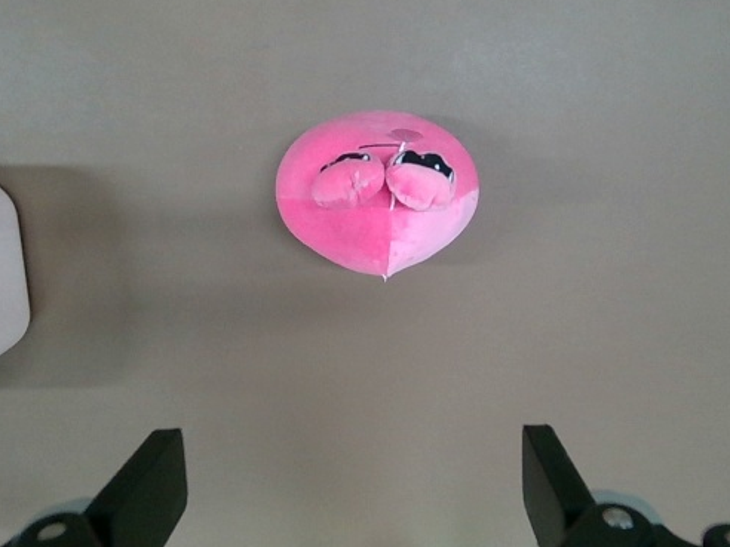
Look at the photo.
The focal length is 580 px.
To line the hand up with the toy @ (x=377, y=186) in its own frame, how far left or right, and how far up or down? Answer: 2 millimetres to the right, 60 millimetres up.
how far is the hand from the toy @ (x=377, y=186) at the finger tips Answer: 285 millimetres.
